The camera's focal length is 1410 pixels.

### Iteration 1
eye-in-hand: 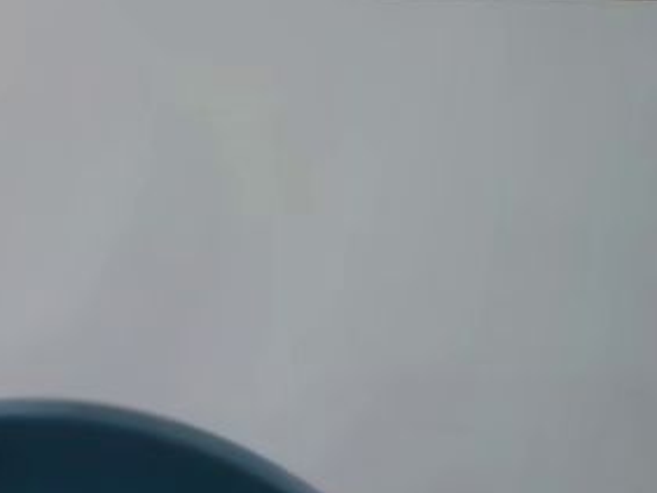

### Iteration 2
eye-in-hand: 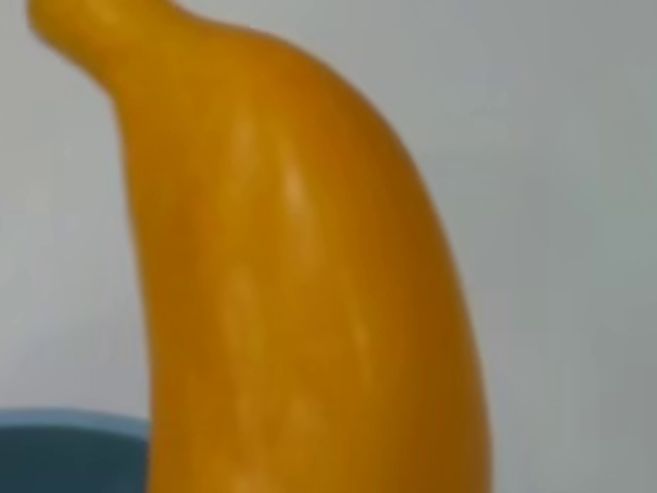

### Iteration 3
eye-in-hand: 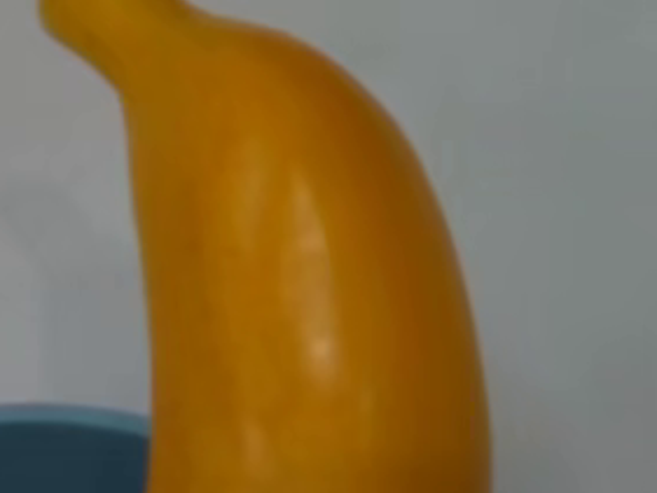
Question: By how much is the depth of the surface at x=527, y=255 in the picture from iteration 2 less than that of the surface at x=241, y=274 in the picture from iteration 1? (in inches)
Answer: 3.1 inches.

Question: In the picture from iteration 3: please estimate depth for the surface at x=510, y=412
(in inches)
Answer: 10.4 inches.

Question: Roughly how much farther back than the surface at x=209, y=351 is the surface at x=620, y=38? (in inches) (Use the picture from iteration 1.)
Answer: 2.9 inches.

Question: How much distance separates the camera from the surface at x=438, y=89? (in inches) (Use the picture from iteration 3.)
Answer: 11.9 inches.

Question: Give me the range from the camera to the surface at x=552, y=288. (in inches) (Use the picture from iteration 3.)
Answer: 10.8 inches.

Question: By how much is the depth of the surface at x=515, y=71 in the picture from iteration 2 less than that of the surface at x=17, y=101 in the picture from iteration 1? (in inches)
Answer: 6.0 inches.

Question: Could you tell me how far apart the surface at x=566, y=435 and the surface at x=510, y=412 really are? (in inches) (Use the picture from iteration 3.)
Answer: 0.4 inches.

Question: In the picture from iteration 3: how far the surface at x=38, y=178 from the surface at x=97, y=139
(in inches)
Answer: 0.6 inches.

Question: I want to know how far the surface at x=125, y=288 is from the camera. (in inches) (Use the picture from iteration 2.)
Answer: 16.7 inches.

